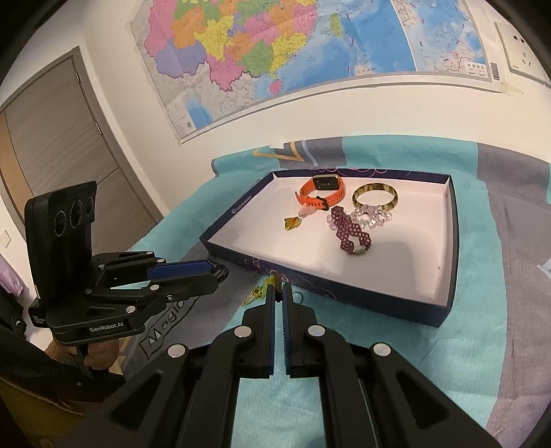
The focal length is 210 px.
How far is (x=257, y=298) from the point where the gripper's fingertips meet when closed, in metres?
0.09

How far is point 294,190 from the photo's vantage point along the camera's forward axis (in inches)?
13.68

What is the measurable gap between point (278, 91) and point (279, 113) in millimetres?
53

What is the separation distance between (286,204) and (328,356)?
27.8cm

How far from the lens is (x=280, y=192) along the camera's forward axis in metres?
0.36

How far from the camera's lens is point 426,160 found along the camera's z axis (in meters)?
0.27

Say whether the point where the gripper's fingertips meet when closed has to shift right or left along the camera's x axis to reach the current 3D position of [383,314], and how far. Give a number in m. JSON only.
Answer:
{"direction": "right", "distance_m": 0.085}

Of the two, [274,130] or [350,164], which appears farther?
[274,130]

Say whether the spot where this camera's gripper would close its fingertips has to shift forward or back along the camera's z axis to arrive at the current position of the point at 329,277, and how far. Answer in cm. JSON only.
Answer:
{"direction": "forward", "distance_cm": 6.8}

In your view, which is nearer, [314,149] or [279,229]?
[279,229]

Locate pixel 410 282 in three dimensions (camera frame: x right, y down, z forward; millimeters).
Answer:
(117, 39, 156)

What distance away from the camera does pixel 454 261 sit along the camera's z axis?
0.12 metres

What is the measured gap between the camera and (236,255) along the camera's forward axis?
23.5 centimetres

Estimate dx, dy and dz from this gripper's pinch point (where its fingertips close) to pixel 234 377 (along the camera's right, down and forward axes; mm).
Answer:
(-15, 9, -72)

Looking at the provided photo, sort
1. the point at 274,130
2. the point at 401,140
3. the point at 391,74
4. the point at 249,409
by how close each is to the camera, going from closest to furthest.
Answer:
1. the point at 249,409
2. the point at 391,74
3. the point at 401,140
4. the point at 274,130

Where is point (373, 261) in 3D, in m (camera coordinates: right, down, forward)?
(0.094, 0.022, 0.189)

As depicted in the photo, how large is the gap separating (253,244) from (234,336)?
0.21 m

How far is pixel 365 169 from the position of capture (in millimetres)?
266

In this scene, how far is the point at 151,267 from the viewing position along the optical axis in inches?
6.48

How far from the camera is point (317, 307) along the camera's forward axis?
0.586 feet

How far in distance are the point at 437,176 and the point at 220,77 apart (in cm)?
50.9

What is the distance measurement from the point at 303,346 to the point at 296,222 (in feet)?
0.68

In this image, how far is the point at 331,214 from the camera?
247 mm

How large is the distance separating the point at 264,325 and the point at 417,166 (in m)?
0.35

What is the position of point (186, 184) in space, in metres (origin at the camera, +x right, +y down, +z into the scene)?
(-0.423, -0.256, 0.910)

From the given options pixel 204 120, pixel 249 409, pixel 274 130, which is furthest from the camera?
pixel 204 120

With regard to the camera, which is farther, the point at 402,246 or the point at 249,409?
the point at 402,246
